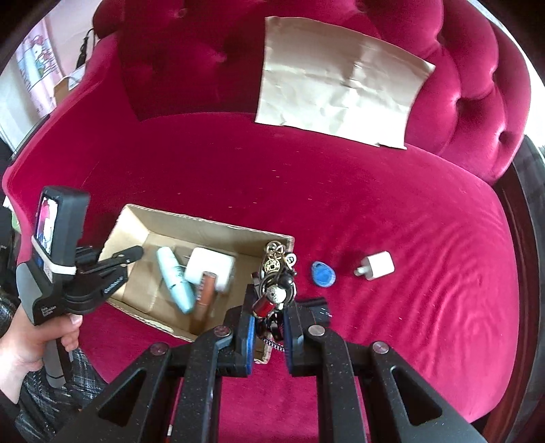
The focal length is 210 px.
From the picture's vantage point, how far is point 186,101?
1.284 ft

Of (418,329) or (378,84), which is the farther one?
(378,84)

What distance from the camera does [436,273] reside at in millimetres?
233

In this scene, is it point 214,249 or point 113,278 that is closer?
point 113,278

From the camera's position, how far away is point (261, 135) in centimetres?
34.4

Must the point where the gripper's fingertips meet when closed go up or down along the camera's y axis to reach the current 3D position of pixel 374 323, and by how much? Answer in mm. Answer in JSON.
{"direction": "down", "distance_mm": 69}

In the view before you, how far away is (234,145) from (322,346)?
34.1cm

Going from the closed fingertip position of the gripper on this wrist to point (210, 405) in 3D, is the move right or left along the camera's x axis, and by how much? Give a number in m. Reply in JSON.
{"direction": "left", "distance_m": 0.017}

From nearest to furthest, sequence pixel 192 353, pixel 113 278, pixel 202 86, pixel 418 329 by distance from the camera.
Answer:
pixel 192 353, pixel 113 278, pixel 418 329, pixel 202 86

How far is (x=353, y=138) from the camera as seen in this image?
0.339m

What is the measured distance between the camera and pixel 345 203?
28.1cm

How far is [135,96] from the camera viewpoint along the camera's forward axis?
0.379m

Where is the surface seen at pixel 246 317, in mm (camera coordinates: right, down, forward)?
(-10, 35, 86)

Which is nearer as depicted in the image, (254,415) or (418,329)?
(254,415)

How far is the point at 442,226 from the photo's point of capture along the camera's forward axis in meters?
0.261

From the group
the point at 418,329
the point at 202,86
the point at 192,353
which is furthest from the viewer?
the point at 202,86

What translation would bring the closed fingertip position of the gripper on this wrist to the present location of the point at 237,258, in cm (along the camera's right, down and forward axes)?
(-3.9, -1.1, 11.9)

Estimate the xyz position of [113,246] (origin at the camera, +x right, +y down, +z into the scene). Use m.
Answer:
(-0.187, 0.012, 0.202)

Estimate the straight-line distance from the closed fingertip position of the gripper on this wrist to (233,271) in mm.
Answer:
119

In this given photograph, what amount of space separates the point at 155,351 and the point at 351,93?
1.463 feet

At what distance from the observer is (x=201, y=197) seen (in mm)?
290

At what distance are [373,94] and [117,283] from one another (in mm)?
496

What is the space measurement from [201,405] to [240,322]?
0.044m

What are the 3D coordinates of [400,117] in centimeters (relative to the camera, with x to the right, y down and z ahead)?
(26.6, -24.3, 31.1)

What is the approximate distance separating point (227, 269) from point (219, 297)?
0.038 metres

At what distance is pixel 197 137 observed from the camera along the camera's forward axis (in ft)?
1.152

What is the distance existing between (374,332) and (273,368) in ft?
0.418
